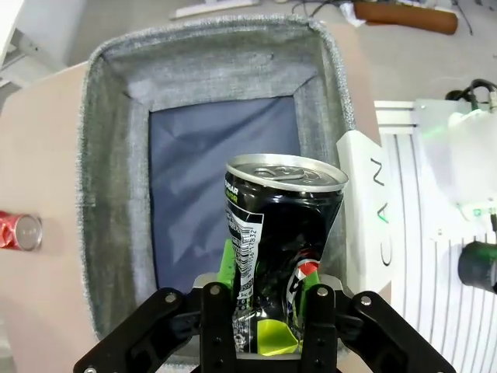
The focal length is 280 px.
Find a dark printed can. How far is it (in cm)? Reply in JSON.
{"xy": [285, 198], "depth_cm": 10.3}
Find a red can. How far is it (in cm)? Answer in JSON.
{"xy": [19, 229], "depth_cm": 28.3}
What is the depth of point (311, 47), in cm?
24.4
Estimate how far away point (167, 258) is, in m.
0.285
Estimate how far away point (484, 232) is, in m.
0.372
